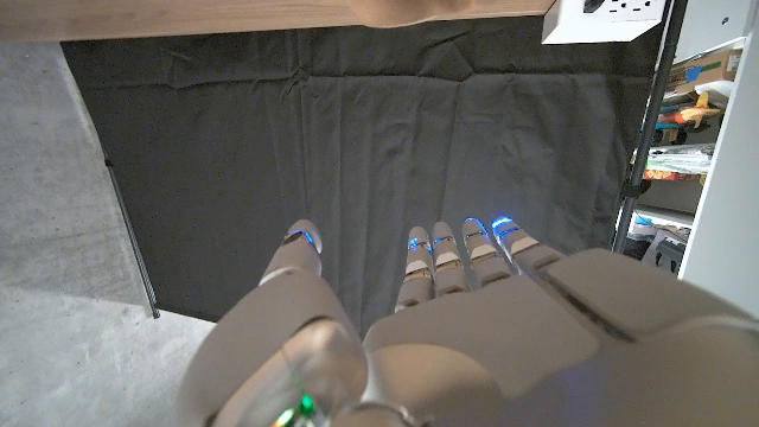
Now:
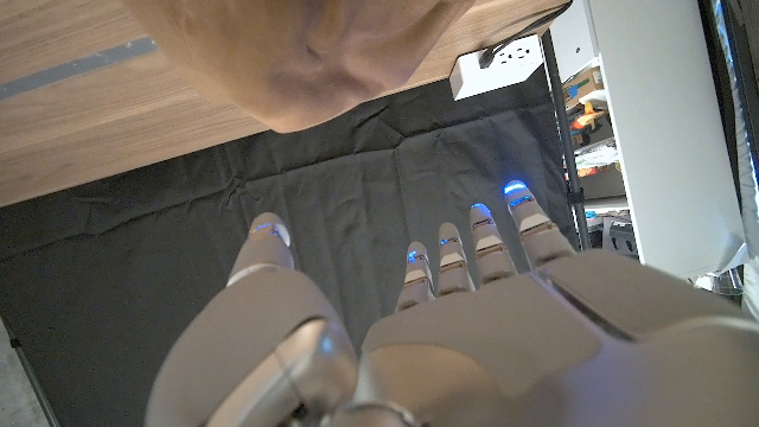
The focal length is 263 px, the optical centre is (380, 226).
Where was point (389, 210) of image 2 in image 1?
[436, 145]
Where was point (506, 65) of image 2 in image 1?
[615, 16]
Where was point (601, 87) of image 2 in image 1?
[731, 78]
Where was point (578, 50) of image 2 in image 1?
[725, 21]
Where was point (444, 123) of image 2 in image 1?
[521, 68]
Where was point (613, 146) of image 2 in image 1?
[709, 154]
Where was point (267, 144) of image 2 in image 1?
[337, 41]
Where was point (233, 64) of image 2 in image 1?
out of view
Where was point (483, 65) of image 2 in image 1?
[587, 9]
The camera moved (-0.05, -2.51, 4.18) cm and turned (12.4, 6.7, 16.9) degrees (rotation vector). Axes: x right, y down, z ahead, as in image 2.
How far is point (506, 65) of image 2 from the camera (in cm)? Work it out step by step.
Match in image 1: (615, 16)
Lens distortion: small, but non-square pixels can throw off triangulation
Depth ≈ 45.8 cm
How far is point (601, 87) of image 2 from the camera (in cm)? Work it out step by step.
Match in image 1: (731, 78)
Lens distortion: small, but non-square pixels can throw off triangulation
Depth ≈ 123.8 cm
